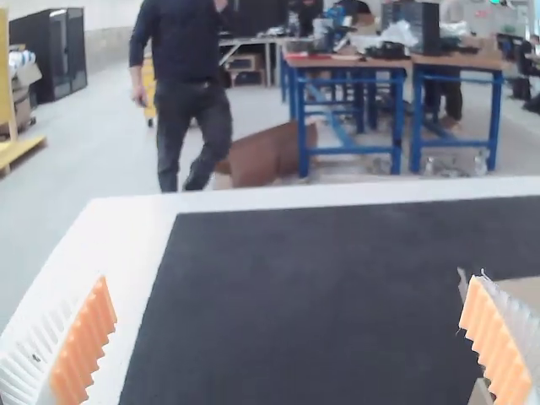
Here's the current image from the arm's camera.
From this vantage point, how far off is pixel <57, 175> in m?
The camera is 3.3 meters from pixel <57, 175>.
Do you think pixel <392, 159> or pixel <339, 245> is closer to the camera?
Looks like pixel <339, 245>.
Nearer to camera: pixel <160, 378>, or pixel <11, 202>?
I'd say pixel <160, 378>.
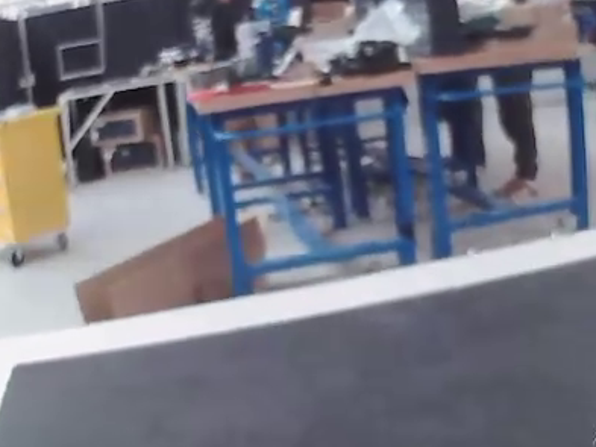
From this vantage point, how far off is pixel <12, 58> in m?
The camera is 6.0 meters from pixel <12, 58>.
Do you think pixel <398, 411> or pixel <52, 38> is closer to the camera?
Looks like pixel <398, 411>.
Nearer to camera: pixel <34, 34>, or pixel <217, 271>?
I'd say pixel <217, 271>.
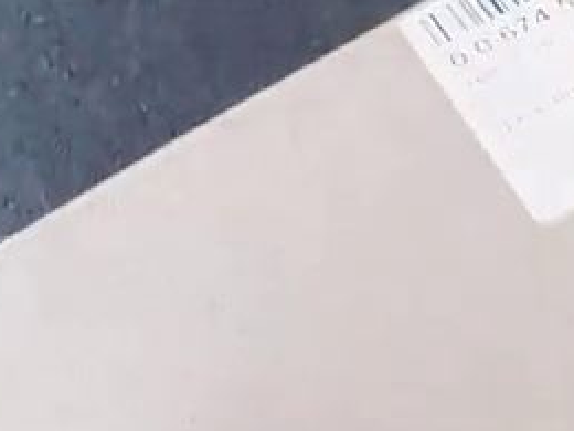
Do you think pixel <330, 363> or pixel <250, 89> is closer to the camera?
Looks like pixel <330, 363>.
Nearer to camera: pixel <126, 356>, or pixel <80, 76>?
I'd say pixel <126, 356>.
